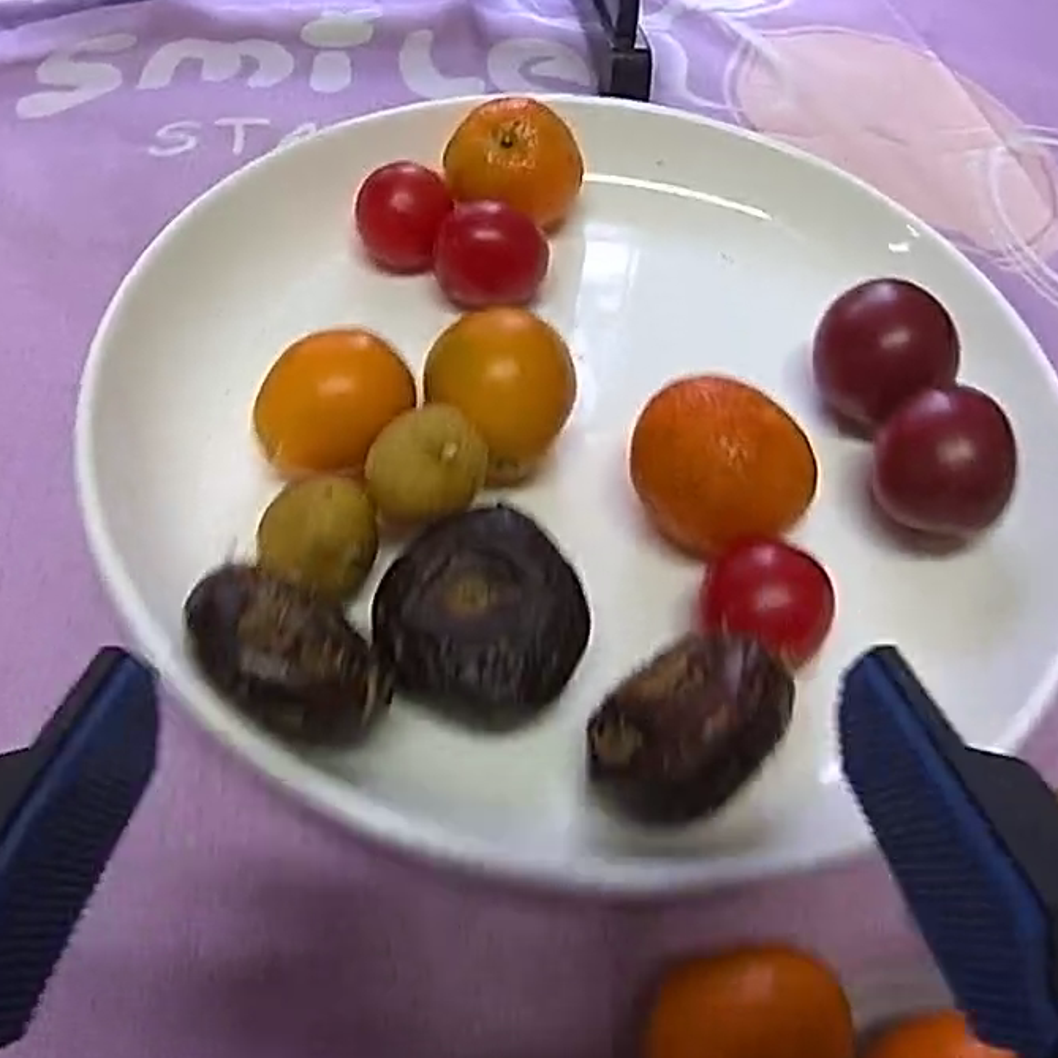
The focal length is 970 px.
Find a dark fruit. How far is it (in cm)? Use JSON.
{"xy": [698, 717], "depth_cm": 16.0}
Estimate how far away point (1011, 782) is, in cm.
8.2
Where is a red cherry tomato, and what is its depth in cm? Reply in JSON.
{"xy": [759, 589], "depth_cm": 19.2}
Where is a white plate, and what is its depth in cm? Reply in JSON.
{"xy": [707, 245], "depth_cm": 30.9}
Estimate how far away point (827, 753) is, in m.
0.19
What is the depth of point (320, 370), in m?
0.22
